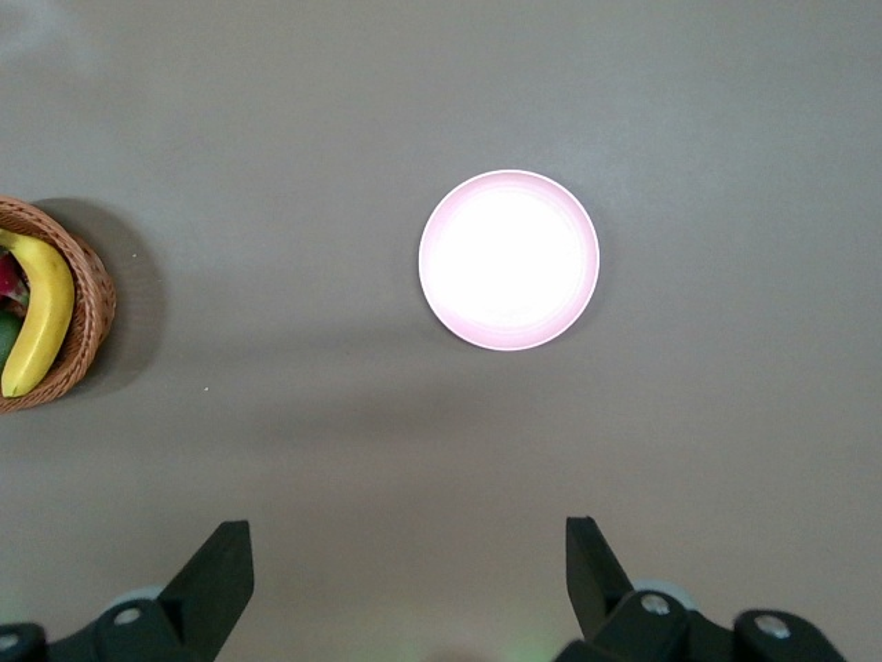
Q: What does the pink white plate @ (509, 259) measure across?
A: 19.5 cm
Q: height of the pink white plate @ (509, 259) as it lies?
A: 1.9 cm
